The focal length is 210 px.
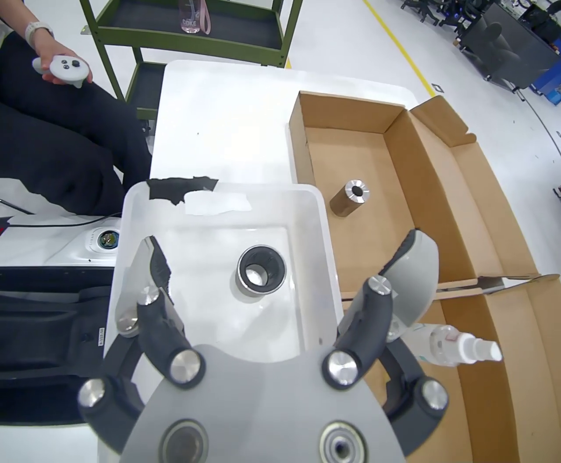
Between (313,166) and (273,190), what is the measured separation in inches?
6.48

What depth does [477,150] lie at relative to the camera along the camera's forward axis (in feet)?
1.457

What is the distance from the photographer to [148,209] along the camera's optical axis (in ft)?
0.729

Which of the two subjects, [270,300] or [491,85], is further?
[491,85]

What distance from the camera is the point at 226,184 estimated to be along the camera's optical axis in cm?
21.6

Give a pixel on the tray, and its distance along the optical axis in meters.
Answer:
(331,272), 0.203 meters

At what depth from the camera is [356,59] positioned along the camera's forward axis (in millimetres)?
1716

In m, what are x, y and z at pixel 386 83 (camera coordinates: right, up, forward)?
(0.940, 1.146, 1.652)

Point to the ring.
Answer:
(260,272)

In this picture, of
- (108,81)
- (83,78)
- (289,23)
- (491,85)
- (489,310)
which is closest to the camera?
(489,310)

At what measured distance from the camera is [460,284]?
248 mm

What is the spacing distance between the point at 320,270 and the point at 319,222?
5.2 centimetres

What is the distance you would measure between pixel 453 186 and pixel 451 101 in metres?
2.175

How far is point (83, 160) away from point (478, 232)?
0.785m

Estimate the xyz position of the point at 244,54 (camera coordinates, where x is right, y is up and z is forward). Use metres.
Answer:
(-0.103, 0.607, 0.734)

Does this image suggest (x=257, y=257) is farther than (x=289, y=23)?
No

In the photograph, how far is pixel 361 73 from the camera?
1638 millimetres

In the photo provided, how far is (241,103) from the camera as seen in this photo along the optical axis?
398mm

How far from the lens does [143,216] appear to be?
0.210 meters
